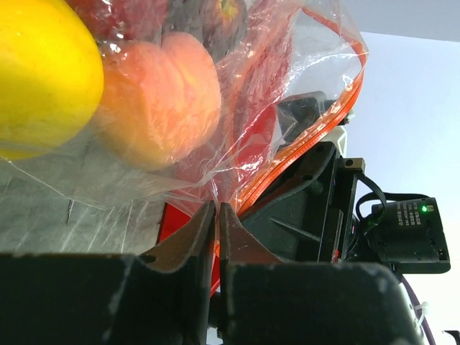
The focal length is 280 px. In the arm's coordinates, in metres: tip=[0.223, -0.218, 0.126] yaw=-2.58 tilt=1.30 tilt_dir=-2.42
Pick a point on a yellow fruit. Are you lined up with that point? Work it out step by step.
Yellow fruit: at (52, 75)
Where the gripper would land if lowered straight down: (189, 201)
Error right in the image: about -0.030 m
Error up in the image: about 0.078 m
Image right, in the arm's axes = (cos(yaw), sin(yaw)) = (cos(-2.58), sin(-2.58)) = (-0.846, -0.533)
Image up, in the arm's axes = (-sin(yaw), cos(yaw)) = (0.533, -0.846)
Move = error right * image right + error up * image up = -0.030 * (-0.846, -0.533) + 0.078 * (0.533, -0.846) = (0.067, -0.050) m
New position = tip + move = (0.223, -0.218) + (0.067, -0.050) = (0.290, -0.268) m
Length of the move = sqrt(0.067^2 + (-0.050)^2) = 0.084 m
Lined up (within 0.02 m)? 0.084 >= 0.02, so no
